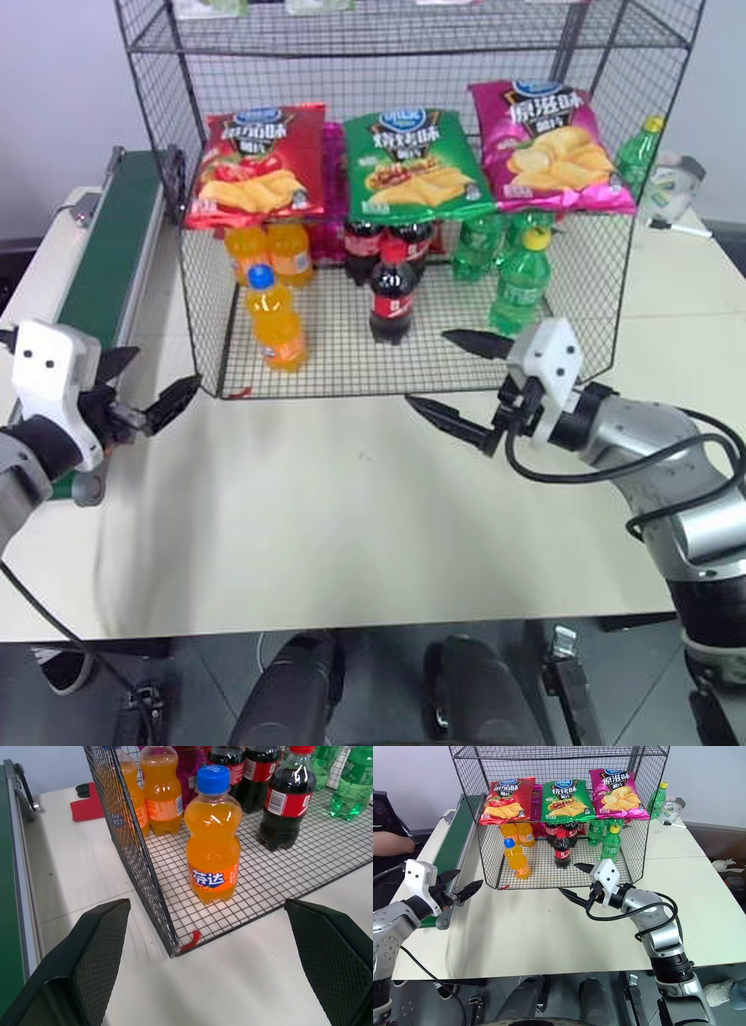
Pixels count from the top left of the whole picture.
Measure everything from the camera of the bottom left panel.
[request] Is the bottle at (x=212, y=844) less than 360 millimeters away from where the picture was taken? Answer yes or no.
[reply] Yes
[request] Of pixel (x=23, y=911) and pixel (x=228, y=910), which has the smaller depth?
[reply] Pixel (x=23, y=911)
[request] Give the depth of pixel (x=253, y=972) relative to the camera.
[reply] Around 250 millimeters
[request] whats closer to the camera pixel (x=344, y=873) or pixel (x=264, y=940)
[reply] Pixel (x=264, y=940)
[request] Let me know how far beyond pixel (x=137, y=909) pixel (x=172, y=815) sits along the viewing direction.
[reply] Around 71 millimeters
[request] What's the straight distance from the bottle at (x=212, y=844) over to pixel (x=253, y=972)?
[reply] Around 145 millimeters
